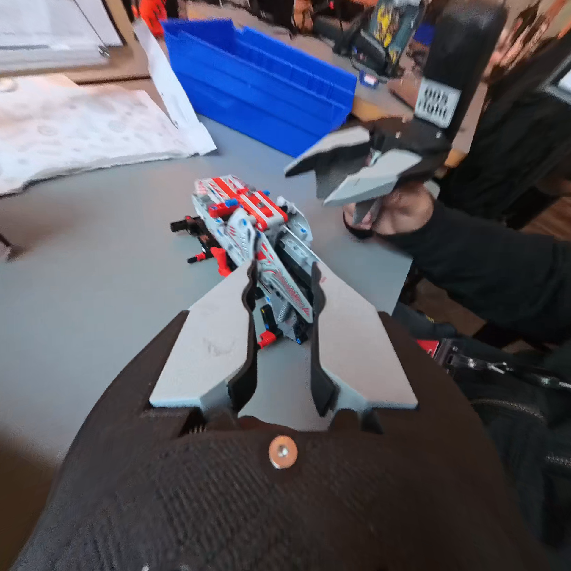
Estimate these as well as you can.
Query: quick q: point (220,47) farther from cam than point (38,497)? Answer yes or no.
Result: Yes
Query: If you measured from the camera, would point (211,255) or point (414,254) be closer?
Result: Point (211,255)
Query: Please report the distance between the lens and point (271,259). Say it as you would aloud.
Result: One hundred sixty-six millimetres
Query: Distance of point (540,465) from the lens? Say it as you would aloud.
Result: One hundred seventy-four millimetres
Query: is the camera less than 190 millimetres away from point (201,55)
Answer yes or no.
Result: No
Query: need distance point (271,259) to point (414,254)
Say it as you would aloud.
Result: Two hundred fifty-four millimetres
